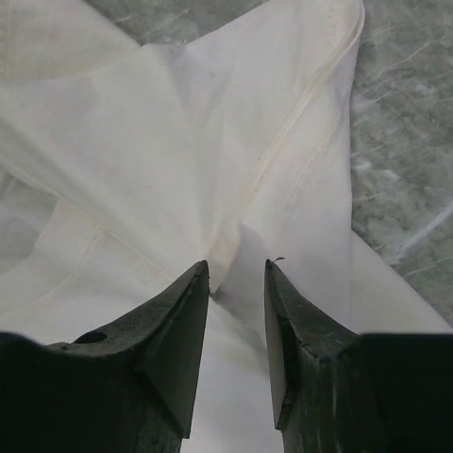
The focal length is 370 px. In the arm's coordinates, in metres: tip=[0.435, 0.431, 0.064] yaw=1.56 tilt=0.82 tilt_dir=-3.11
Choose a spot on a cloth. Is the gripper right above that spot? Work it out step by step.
Cloth: pixel (178, 155)
Going straight down, the gripper lands at: (239, 261)
Offset right in the image ≈ -0.030 m
Offset up in the image ≈ 0.050 m
Image right, in the arm's axes = (cos(yaw), sin(yaw)) = (cos(1.56), sin(1.56)) = (0.011, 1.000)
Image up, in the arm's axes = (-sin(yaw), cos(yaw)) = (-1.000, 0.011)
Move = offset right × image right + offset up × image up = -0.030 × (0.011, 1.000) + 0.050 × (-1.000, 0.011) = (-0.050, -0.029) m
Target = tip + move = (0.435, 0.431) + (-0.050, -0.029) = (0.385, 0.402) m
Length of the move = √((-0.050)² + (-0.029)²) = 0.058 m
Lined up (within 0.02 m)? 0.058 ≥ 0.02, so no
